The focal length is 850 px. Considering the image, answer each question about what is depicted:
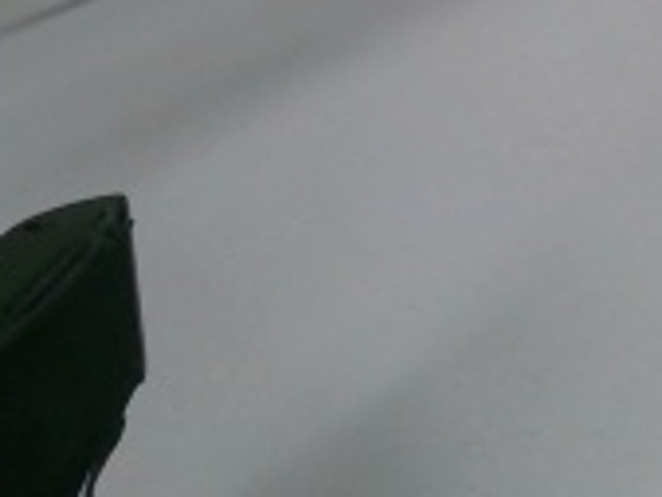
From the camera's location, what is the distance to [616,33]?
0.209 meters

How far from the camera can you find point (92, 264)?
8.2 centimetres

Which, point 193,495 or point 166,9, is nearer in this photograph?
point 193,495

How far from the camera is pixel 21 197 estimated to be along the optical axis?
183 millimetres

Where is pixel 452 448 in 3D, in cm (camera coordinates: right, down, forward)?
(2.2, 3.5, 15.2)

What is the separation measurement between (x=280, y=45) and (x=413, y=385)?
94mm

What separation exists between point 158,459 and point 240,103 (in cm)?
8.3

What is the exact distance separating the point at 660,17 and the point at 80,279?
0.600 feet

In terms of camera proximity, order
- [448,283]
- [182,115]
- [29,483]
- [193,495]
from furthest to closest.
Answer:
[182,115]
[448,283]
[193,495]
[29,483]

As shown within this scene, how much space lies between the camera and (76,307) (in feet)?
0.262

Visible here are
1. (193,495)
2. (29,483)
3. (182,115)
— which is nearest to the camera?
(29,483)

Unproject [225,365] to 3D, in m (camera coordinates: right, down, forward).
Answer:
(-0.019, 0.021, 0.162)

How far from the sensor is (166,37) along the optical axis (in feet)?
0.687

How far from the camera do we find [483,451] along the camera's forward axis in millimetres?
151

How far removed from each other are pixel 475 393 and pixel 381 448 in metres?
0.020

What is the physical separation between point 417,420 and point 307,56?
0.311ft

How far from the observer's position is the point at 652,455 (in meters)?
0.150

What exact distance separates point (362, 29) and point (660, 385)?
0.365 ft

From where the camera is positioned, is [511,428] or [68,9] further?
[68,9]

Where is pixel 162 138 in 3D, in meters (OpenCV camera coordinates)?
(-0.037, -0.025, 0.192)

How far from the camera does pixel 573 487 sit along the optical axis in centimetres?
14.7

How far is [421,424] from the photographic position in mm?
154

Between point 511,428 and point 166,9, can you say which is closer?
point 511,428
